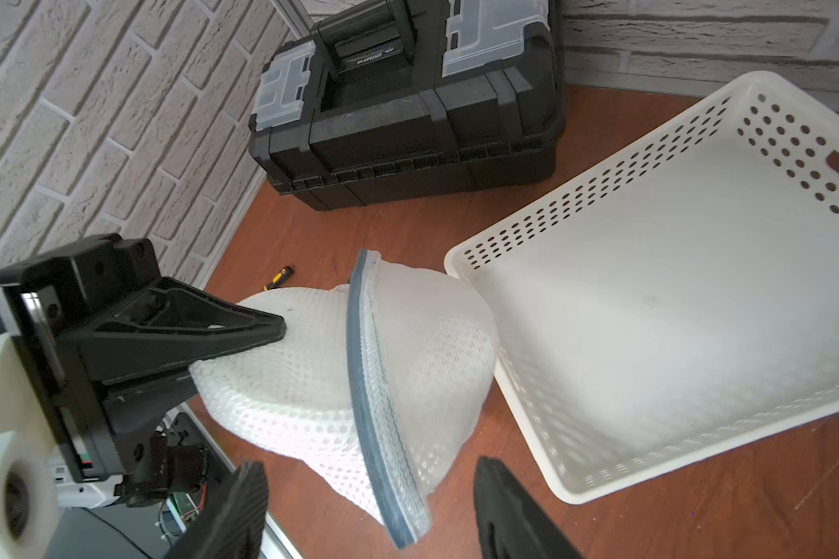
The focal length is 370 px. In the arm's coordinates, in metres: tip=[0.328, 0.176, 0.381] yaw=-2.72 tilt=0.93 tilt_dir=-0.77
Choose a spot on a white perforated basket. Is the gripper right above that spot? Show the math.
White perforated basket: pixel (695, 289)
Where the gripper would land: (444, 465)
Error right in the image ≈ 0.188 m
Error up in the image ≈ 0.141 m
Image right, in the arm's axes = (cos(yaw), sin(yaw)) = (cos(-2.72), sin(-2.72)) = (-0.912, -0.409)
Image up, in the arm's axes = (-sin(yaw), cos(yaw)) = (0.409, -0.912)
Move = error right × image right + error up × image up = 0.188 × (-0.912, -0.409) + 0.141 × (0.409, -0.912) = (-0.114, -0.205) m
Target = tip + move = (0.328, 0.176) + (-0.114, -0.205) = (0.214, -0.029) m
Distance to move = √((-0.114)² + (-0.205)²) = 0.235 m
Lined up (within 0.02 m)? 0.235 ≥ 0.02, so no
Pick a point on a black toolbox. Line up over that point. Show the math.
Black toolbox: pixel (413, 102)
Where the gripper would land: (444, 465)
Error right in the image ≈ -0.052 m
Error up in the image ≈ 0.329 m
Image right, in the arm's axes = (cos(yaw), sin(yaw)) = (cos(-2.72), sin(-2.72)) = (-0.912, -0.409)
Image up, in the arm's axes = (-sin(yaw), cos(yaw)) = (0.409, -0.912)
Move = error right × image right + error up × image up = -0.052 × (-0.912, -0.409) + 0.329 × (0.409, -0.912) = (0.182, -0.279) m
Target = tip + move = (0.328, 0.176) + (0.182, -0.279) = (0.510, -0.103) m
Distance to move = √(0.182² + (-0.279)²) = 0.333 m
Already lined up (within 0.02 m)? 0.333 ≥ 0.02, so no
